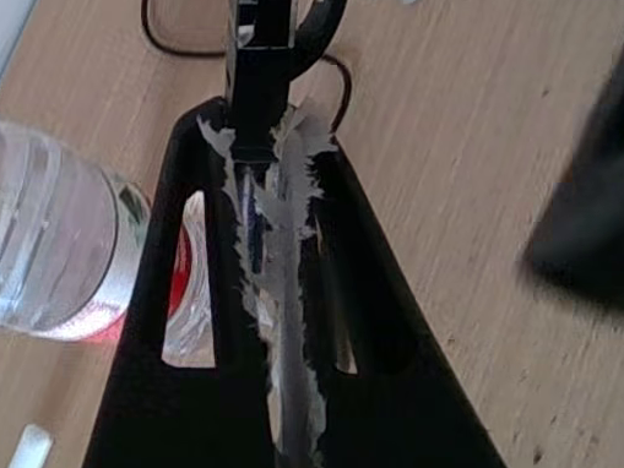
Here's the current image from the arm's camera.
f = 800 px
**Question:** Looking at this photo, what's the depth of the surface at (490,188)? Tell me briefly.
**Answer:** I'd estimate 338 millimeters.

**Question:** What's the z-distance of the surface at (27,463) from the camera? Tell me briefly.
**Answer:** Roughly 353 millimeters from the viewpoint.

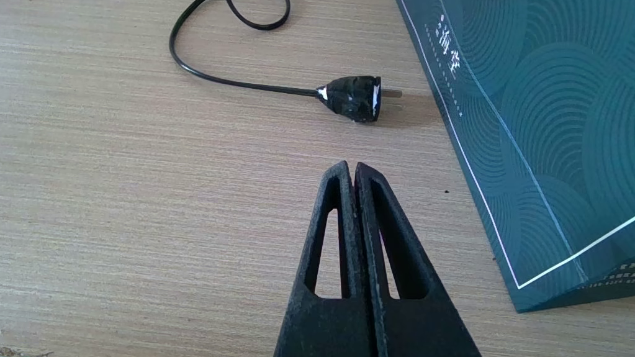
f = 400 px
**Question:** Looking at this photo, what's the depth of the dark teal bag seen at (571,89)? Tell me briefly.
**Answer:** I'd estimate 158 millimeters.

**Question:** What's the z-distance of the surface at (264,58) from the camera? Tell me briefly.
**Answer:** Roughly 304 millimeters from the viewpoint.

